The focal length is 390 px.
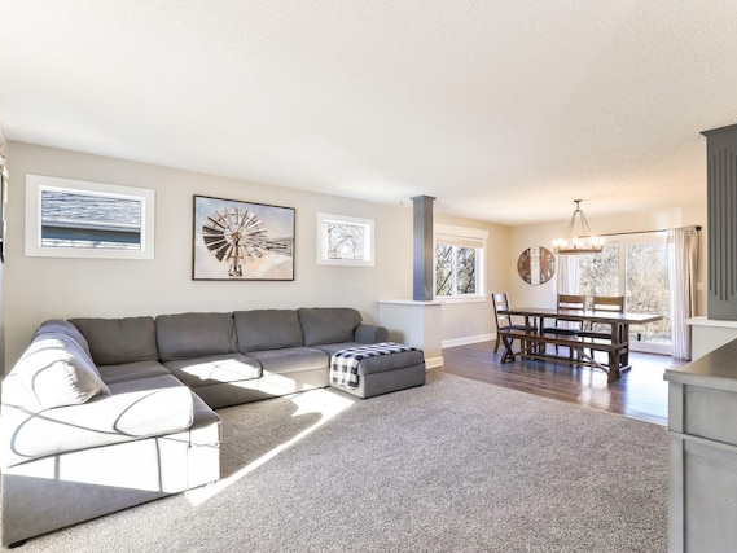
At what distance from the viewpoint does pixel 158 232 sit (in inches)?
158

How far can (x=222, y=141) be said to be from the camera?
336 cm

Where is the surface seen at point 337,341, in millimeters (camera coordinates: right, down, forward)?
(-387, 806, 4901)

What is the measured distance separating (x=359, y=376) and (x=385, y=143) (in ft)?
7.11

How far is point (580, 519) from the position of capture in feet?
6.27

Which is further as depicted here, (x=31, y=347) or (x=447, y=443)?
(x=447, y=443)

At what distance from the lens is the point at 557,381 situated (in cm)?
454

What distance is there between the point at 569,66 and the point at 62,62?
9.09 feet

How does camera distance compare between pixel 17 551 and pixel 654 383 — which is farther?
pixel 654 383

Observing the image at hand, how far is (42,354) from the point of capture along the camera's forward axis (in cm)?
192

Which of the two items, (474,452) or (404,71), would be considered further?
(474,452)

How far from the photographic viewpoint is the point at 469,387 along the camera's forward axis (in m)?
4.24

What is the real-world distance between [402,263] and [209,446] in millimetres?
4512

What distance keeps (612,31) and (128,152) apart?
3785mm

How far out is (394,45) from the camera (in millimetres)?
1974

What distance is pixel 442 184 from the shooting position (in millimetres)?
4768

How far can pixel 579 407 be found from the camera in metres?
3.60

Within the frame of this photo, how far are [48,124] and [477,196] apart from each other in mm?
4619

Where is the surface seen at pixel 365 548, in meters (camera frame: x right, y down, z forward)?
(-0.01, 1.17, 1.69)

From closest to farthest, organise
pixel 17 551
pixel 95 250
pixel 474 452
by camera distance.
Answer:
1. pixel 17 551
2. pixel 474 452
3. pixel 95 250

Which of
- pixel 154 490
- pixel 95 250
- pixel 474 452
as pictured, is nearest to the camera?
pixel 154 490

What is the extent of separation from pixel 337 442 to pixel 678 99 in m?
3.18

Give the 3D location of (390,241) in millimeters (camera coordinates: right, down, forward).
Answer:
(343, -546, 6162)
